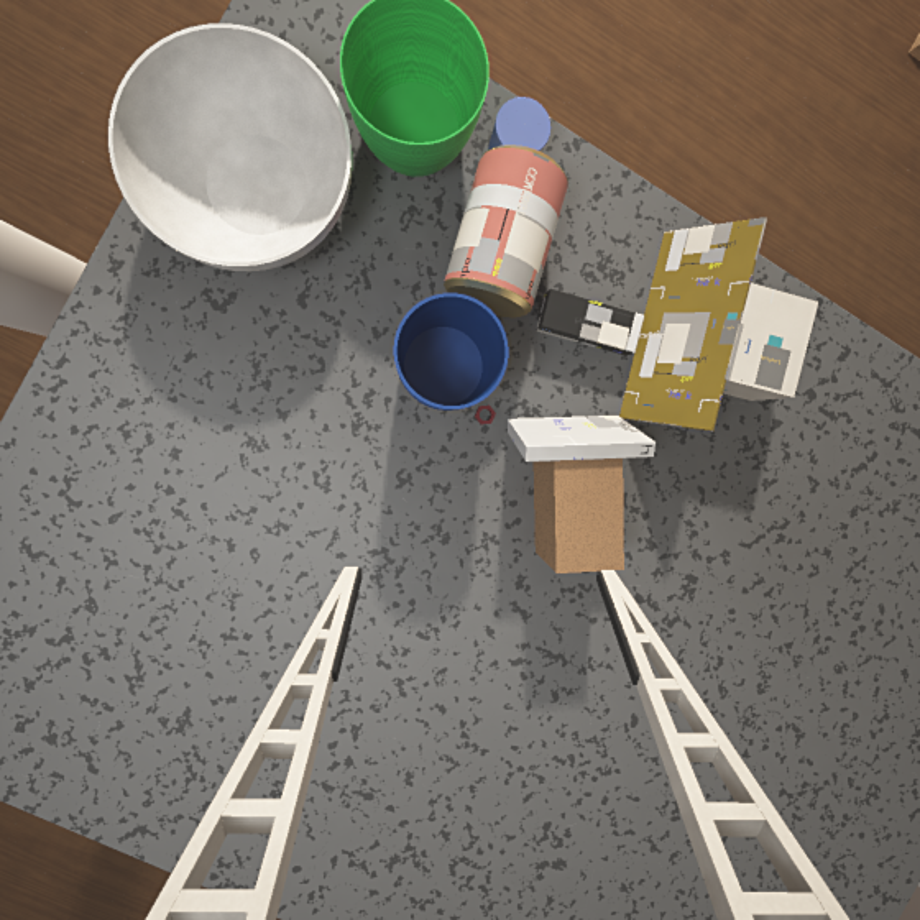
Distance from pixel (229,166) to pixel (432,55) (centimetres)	18.9 cm
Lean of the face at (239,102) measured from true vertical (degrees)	51°
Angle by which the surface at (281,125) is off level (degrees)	32°
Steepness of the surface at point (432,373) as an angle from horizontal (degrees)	0°
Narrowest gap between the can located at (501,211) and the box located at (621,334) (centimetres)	1.7 cm
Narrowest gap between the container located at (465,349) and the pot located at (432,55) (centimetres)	10.9 cm
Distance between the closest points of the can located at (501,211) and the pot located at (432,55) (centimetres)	1.5 cm
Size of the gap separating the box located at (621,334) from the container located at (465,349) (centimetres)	5.1 cm
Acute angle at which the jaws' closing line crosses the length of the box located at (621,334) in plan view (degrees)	13°
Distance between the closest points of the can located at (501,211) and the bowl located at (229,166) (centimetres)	8.9 cm
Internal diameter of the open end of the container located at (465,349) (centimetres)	7.7 cm
